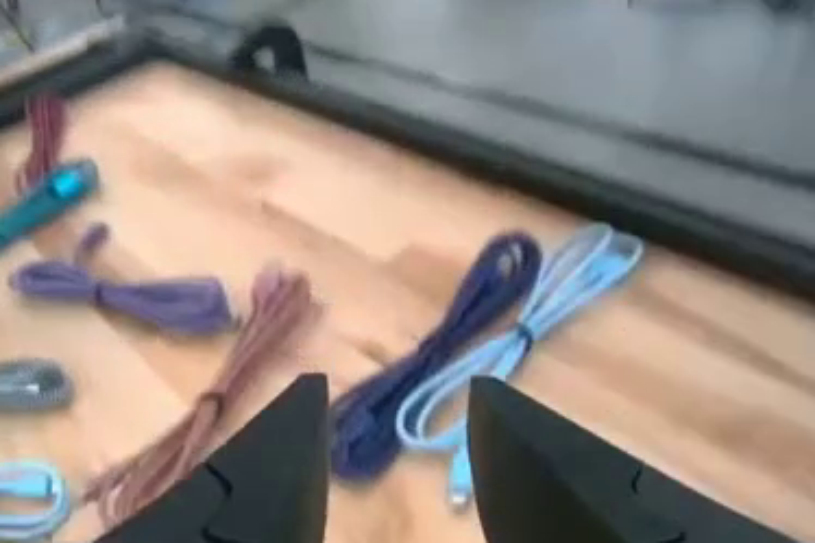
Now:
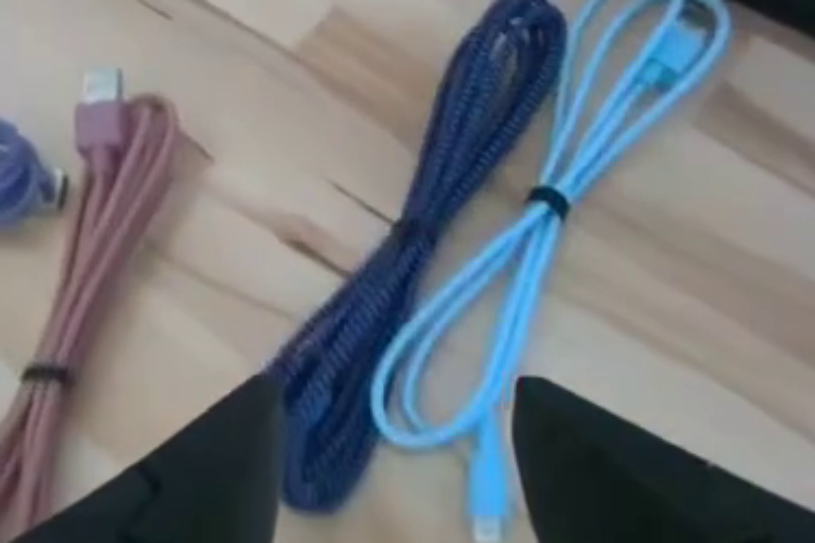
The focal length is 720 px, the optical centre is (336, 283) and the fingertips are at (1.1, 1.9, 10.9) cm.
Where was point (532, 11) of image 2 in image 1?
[522, 242]
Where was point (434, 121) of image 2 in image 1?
[457, 295]
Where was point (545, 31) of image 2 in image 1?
[531, 253]
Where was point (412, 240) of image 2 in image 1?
[429, 345]
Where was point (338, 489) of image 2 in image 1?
[370, 471]
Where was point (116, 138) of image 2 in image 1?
[273, 289]
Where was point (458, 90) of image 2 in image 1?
[473, 280]
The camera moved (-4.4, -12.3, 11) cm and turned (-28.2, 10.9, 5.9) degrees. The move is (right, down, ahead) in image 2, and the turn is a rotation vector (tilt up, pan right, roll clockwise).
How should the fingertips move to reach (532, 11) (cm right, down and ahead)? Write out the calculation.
Match in image 1: (522, 242)
Lens distortion: small
Without the rotation = (522, 242) rotated by (28.2, -10.9, -5.9) degrees = (372, -165)
Disparity in y = -165 - 11 = -176 px
Pixels from centre = -165 - 283 = -448 px
Depth = (focal length * move down - pixels from centre * move ahead) / disparity = (720 * (-12.3) - (-448) * 11) / (-176) = (-8856 - (-4928)) / (-176) = -3928 / (-176) = 22.3 cm
Right of the camera = (x - centre x) * depth / focal length = (532 - 336) * 22.3 / 720 = 6.1 cm
Down from the camera = (y - centre y) * depth / focal length = (11 - 283) * 22.3 / 720 = -8.4 cm
Offset = (right, down, depth) - fingertips = (6.1, -8.4, 22.3) - (1.1, 1.9, 10.9) = (5.0, -10.3, 11.4) cm
If I closed now, would that point be between the fingertips? no
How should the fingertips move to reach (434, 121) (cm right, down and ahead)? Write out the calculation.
Match in image 1: (457, 295)
Lens distortion: small
Without the rotation = (457, 295) rotated by (28.2, -10.9, -5.9) degrees = (303, -93)
Disparity in y = -93 - 121 = -214 px
Pixels from centre = -93 - 283 = -376 px
Depth = (focal length * move down - pixels from centre * move ahead) / disparity = (720 * (-12.3) - (-376) * 11) / (-214) = (-8856 - (-4136)) / (-214) = -4720 / (-214) = 22.1 cm
Right of the camera = (x - centre x) * depth / focal length = (434 - 336) * 22.1 / 720 = 3.0 cm
Down from the camera = (y - centre y) * depth / focal length = (121 - 283) * 22.1 / 720 = -5.0 cm
Offset = (right, down, depth) - fingertips = (3.0, -5.0, 22.1) - (1.1, 1.9, 10.9) = (1.9, -6.9, 11.2) cm
If I closed now, would that point be between the fingertips? no
